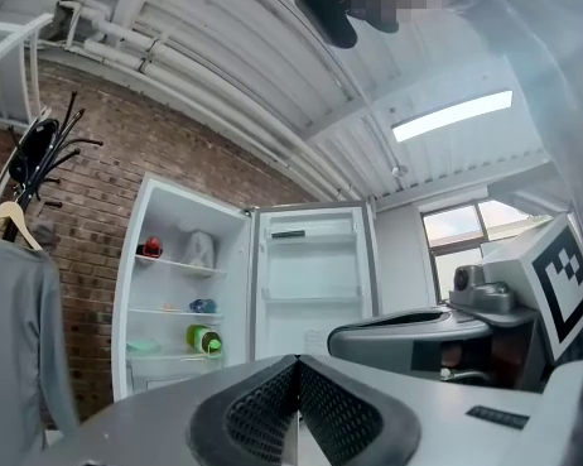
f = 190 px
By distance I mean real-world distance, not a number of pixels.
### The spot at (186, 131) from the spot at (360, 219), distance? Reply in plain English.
Straight-line distance, the spot at (186, 131) to the spot at (360, 219): 4.9 ft.

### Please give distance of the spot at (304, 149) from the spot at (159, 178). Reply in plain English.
The Euclidean distance from the spot at (304, 149) to the spot at (159, 178) measures 4.9 ft.

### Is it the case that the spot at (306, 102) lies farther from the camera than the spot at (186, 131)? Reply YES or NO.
YES

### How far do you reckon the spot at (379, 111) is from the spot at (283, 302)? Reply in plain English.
Measured in 3D, the distance from the spot at (379, 111) to the spot at (283, 302) is 6.9 ft.

